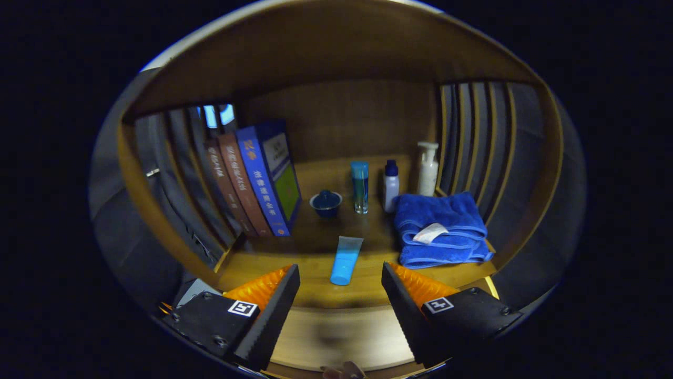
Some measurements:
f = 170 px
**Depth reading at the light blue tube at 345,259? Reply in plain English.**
I'd say 0.274 metres.

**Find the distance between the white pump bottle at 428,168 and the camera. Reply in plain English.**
I'd estimate 0.367 metres.

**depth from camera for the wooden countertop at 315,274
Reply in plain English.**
Somewhere near 0.270 metres.

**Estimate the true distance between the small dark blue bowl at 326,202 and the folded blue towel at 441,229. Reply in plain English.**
I get 0.258 metres.

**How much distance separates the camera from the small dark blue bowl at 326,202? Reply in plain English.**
The depth is 0.400 metres.

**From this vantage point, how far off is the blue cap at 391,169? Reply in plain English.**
Somewhere near 0.370 metres.

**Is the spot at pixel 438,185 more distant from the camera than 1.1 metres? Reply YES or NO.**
NO.

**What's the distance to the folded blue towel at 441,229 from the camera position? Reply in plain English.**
Looks like 0.236 metres.

